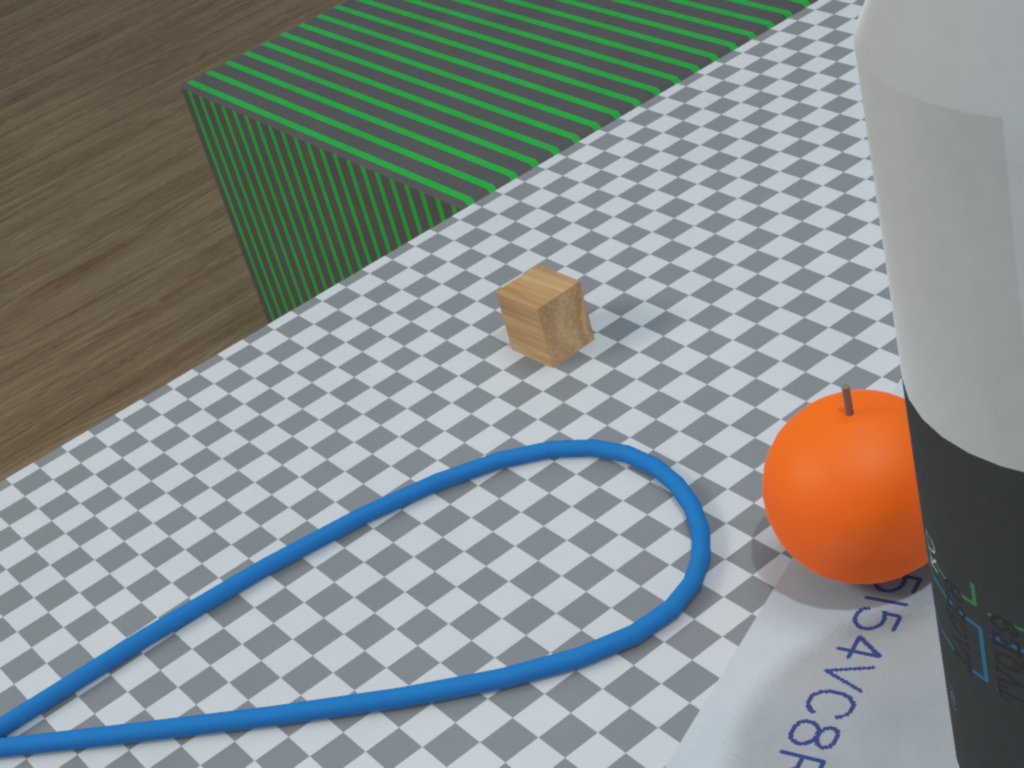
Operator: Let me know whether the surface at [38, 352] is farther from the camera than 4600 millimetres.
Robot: no
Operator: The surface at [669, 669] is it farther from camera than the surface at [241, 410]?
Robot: no
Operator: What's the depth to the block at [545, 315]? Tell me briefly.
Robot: Depth: 691 millimetres.
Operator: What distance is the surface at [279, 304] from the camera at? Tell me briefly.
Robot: I'd estimate 2003 millimetres.
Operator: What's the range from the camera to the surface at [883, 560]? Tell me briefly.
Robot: About 533 millimetres.
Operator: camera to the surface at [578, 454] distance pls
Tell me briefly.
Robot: Its depth is about 647 millimetres.
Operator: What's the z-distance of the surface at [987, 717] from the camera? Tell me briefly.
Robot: Roughly 401 millimetres from the viewpoint.
